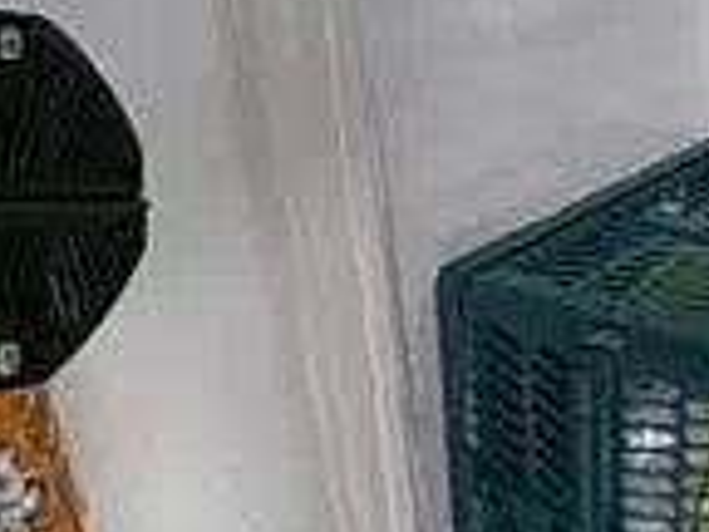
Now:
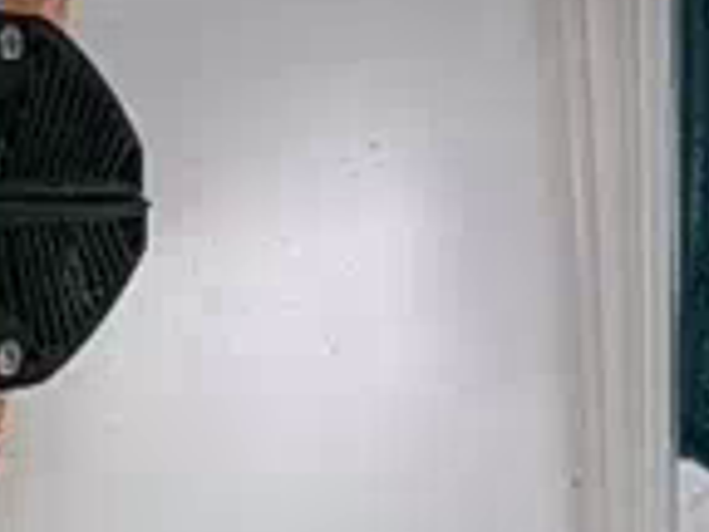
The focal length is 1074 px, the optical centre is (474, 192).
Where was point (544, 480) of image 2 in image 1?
out of view
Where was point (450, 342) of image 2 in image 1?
out of view
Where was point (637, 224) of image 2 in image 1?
out of view
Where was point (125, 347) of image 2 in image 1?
out of view
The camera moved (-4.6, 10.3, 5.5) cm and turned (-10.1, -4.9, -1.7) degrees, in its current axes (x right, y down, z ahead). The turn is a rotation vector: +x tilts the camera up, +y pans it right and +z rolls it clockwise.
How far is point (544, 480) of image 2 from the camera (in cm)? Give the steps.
Match in image 1: out of view, so can't triangulate
Depth ≈ 42.0 cm
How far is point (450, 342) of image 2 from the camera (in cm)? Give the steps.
Match in image 1: out of view, so can't triangulate
Depth ≈ 35.3 cm
